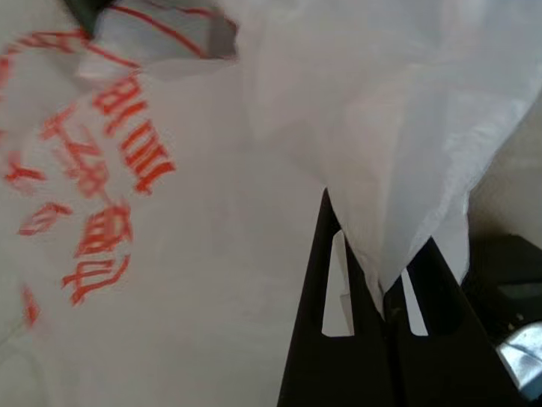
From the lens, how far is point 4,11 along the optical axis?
0.454 m

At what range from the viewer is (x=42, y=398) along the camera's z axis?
0.644 m

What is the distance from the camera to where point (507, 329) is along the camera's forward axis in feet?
1.448

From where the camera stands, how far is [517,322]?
43.4cm

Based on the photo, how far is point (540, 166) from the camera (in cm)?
71.8

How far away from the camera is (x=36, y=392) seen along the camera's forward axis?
25.04 inches

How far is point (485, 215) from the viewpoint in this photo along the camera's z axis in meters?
0.729

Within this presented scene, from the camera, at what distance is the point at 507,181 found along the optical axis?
0.714m

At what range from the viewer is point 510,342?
43.2 centimetres
